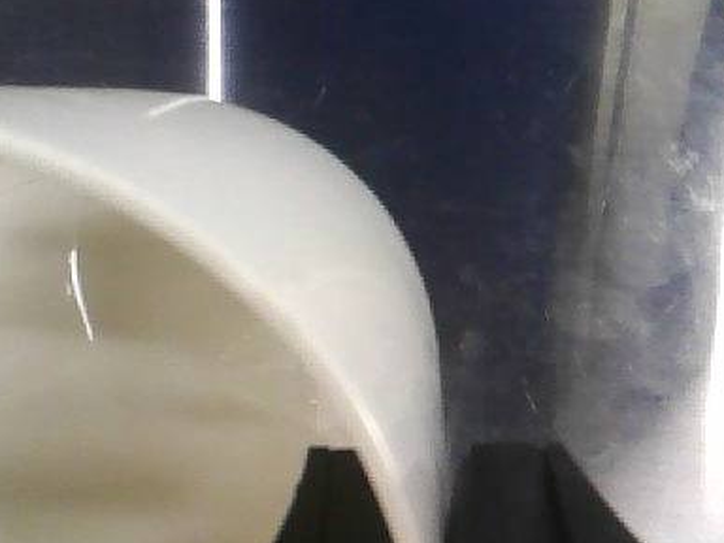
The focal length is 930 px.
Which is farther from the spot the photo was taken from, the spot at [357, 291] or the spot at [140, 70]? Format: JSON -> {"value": "spot at [140, 70]"}
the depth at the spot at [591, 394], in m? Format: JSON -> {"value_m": 0.283}
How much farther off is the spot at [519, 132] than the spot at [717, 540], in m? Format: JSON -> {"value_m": 0.061}
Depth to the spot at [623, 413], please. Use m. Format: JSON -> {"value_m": 0.280}
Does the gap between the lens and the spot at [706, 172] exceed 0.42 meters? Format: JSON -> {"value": false}
